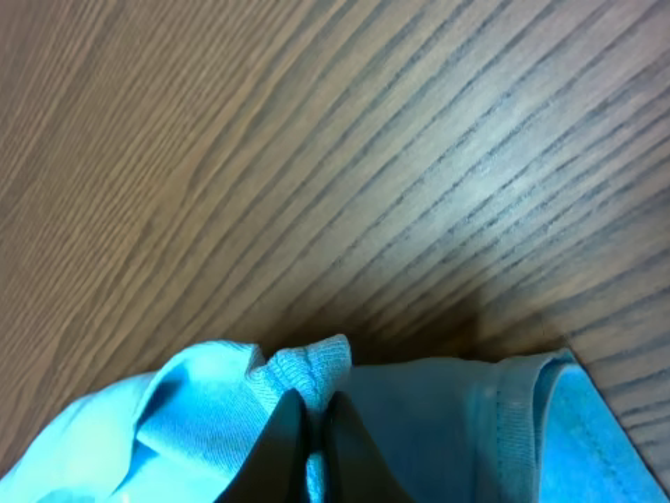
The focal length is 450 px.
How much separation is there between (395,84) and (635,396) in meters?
0.118

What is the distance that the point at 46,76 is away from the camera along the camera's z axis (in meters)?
0.242

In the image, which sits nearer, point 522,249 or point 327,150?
point 522,249

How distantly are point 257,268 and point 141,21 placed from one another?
0.415ft

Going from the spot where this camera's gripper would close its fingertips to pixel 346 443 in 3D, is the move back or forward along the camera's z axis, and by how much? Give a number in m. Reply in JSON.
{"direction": "back", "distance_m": 0.026}

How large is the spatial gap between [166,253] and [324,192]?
0.093 metres

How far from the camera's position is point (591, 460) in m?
0.134

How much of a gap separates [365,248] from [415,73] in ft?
0.201

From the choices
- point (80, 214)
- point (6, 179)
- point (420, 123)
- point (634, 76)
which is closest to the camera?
point (634, 76)

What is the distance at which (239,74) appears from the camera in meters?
0.181

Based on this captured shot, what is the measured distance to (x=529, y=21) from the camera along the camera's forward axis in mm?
131

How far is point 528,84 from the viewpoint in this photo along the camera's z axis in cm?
13.3

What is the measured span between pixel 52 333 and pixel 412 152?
0.831ft

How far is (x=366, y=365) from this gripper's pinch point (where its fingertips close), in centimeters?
7.8

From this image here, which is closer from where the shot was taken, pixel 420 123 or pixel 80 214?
pixel 420 123

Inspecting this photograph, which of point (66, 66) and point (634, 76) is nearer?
point (634, 76)

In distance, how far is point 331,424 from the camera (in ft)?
0.253

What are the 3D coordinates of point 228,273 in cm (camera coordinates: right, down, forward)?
(-4.7, 1.0, 19.9)

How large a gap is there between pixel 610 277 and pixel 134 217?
20.3cm

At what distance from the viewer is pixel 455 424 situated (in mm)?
139

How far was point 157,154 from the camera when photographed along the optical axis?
0.687 feet

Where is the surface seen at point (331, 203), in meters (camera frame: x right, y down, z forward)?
(-0.002, -0.018, 0.170)

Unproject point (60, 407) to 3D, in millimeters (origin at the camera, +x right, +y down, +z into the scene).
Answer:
(-179, 101, 285)

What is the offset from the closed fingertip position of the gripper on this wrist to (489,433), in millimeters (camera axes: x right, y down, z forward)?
(49, 18, 37)

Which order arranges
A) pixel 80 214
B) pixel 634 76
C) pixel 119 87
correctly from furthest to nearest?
pixel 80 214
pixel 119 87
pixel 634 76

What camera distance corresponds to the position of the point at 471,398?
0.139 m

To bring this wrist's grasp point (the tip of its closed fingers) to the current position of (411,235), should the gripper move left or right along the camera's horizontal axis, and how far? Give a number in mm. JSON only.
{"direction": "right", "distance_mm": 30}
